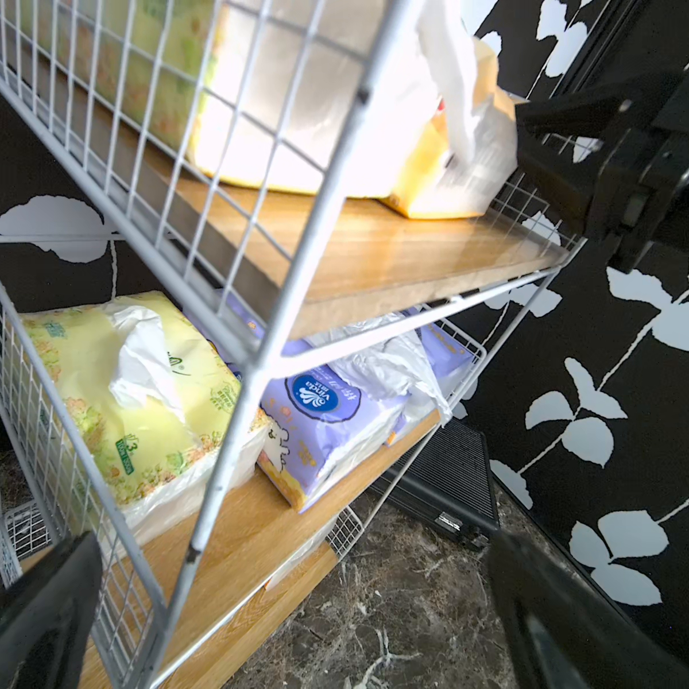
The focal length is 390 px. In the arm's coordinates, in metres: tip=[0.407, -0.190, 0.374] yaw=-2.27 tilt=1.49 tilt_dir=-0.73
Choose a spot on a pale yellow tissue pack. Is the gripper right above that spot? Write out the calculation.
Pale yellow tissue pack: at (156, 455)
Spot straight below the gripper: below the image
Error right in the image ≈ -0.046 m
Error up in the image ≈ 0.063 m
Image right, in the arm's axes = (cos(yaw), sin(yaw)) = (cos(-2.27), sin(-2.27)) = (-0.644, -0.765)
Image up, in the arm's axes = (-sin(yaw), cos(yaw)) = (0.765, -0.644)
Move = error right * image right + error up * image up = -0.046 * (-0.644, -0.765) + 0.063 * (0.765, -0.644) = (0.078, -0.005) m
Goal = tip + move = (0.407, -0.190) + (0.078, -0.005) = (0.485, -0.195) m
Length of the move = sqrt(0.078^2 + (-0.005)^2) = 0.078 m
Lined up (within 0.02 m)? 0.078 >= 0.02, so no
